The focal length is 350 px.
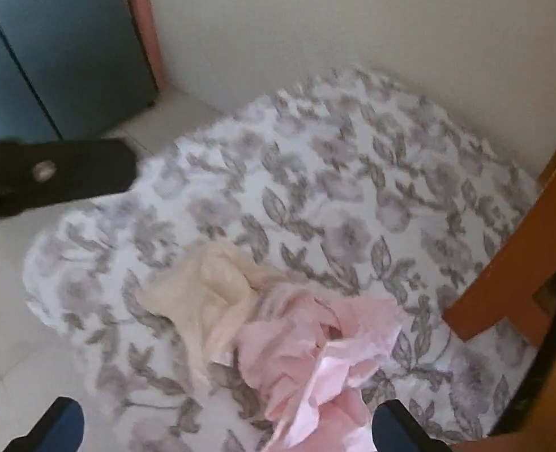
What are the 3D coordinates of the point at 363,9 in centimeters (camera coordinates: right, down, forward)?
(18.0, -42.9, 58.1)

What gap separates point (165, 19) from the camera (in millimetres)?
1054

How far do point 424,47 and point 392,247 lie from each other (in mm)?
407

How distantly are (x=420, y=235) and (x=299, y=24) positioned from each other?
0.575 m

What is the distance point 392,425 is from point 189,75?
1310 mm

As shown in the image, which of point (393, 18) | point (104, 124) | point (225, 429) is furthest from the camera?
point (104, 124)

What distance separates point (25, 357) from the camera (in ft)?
2.557

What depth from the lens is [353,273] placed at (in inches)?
14.85

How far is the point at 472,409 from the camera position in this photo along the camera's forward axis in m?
0.285

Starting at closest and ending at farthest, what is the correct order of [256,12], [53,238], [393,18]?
1. [53,238]
2. [393,18]
3. [256,12]

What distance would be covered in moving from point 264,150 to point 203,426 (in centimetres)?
36.6

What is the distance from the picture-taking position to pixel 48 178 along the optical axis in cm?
7.4

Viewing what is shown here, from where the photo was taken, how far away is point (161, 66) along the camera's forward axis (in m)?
1.297

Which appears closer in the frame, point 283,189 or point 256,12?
point 283,189

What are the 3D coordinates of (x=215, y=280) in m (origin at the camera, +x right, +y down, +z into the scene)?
(-0.058, 0.050, 0.318)

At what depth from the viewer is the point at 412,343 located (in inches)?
12.98

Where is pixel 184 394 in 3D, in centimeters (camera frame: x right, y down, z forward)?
(-8.6, 15.7, 29.4)

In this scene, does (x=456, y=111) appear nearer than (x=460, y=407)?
No

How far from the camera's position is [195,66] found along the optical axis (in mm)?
1130

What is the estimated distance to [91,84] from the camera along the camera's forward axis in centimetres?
111.4

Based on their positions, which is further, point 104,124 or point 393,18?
point 104,124

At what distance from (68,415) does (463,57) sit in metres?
0.673

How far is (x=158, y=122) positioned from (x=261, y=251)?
3.416 ft
